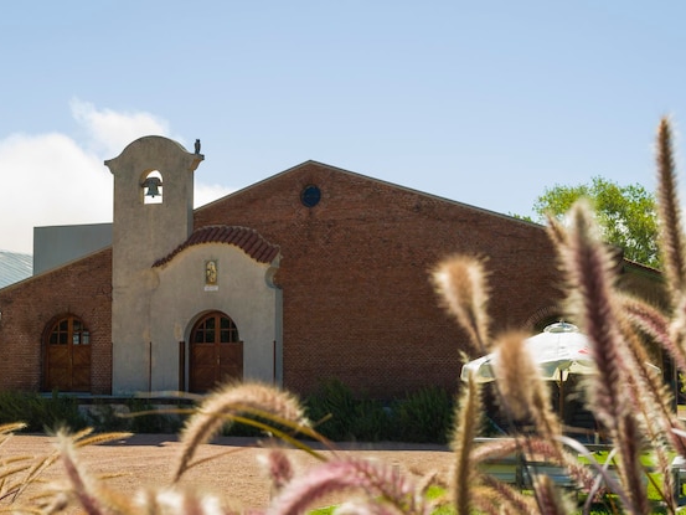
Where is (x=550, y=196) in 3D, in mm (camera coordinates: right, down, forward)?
(13568, -3981, 62726)

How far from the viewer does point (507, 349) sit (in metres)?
1.10

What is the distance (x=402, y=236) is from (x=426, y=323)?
7.50 feet

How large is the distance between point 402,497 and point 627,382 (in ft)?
1.47

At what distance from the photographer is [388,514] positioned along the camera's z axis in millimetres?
1088

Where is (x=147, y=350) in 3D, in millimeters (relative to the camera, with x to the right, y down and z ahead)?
(-5130, 2436, 25272)

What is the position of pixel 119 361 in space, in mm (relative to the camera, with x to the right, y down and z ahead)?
(-5895, 2752, 25506)

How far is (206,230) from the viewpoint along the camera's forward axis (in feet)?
82.0

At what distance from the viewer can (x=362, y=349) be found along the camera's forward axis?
24.6 meters

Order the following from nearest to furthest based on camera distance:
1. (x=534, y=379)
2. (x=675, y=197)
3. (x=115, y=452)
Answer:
(x=534, y=379), (x=675, y=197), (x=115, y=452)

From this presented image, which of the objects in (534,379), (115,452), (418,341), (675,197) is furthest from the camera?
(418,341)

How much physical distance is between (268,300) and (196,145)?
470cm

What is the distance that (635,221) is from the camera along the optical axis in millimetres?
58270

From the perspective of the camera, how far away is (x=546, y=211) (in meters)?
1.88

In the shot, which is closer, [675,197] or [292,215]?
[675,197]

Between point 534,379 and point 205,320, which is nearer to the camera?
point 534,379

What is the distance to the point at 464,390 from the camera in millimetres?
1323

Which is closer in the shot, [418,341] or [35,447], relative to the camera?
[35,447]

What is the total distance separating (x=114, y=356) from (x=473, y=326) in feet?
82.9

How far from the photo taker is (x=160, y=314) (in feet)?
82.4

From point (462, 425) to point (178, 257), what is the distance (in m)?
24.1

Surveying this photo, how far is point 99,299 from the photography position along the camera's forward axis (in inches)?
1050

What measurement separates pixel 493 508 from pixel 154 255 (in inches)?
978
